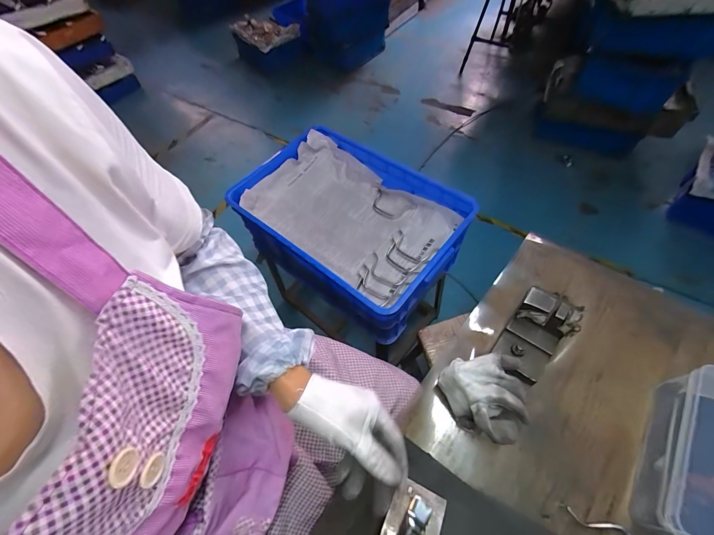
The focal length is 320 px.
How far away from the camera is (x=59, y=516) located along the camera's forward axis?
154mm

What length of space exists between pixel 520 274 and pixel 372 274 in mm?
347

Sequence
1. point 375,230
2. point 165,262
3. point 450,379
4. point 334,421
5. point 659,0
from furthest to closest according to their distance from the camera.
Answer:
1. point 659,0
2. point 375,230
3. point 450,379
4. point 334,421
5. point 165,262

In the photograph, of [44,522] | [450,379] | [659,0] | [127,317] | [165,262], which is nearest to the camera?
[44,522]

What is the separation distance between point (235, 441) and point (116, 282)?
235 mm

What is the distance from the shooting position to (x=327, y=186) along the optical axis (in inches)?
35.61

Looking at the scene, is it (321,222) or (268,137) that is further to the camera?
(268,137)

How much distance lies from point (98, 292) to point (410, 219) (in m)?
0.740

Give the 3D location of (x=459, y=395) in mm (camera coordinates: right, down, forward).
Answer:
(122, 152, 380)

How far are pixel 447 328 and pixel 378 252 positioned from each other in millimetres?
286

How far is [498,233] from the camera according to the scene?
1596 mm

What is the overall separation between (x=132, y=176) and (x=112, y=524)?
0.214m

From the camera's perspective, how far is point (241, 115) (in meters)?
2.145

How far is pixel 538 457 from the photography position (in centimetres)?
37.6

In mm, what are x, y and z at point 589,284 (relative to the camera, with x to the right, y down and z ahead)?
(358, 26, 493)

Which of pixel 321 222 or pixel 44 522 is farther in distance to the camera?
pixel 321 222

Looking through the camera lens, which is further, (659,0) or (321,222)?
(659,0)

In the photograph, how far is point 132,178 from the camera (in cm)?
21.9

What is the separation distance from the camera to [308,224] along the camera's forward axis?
2.874 ft

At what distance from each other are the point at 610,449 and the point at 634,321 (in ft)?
0.594

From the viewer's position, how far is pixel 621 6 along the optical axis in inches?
48.69

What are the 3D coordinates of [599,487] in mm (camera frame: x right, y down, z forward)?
(270, 246, 357)

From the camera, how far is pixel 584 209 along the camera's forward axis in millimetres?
1785
